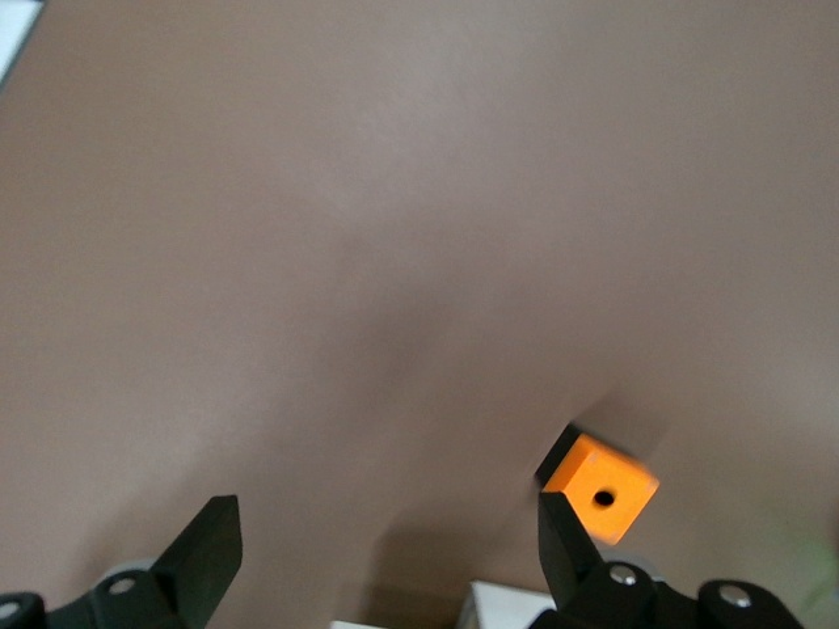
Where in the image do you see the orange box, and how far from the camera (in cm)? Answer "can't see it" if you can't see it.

(x=601, y=488), 46.4 centimeters

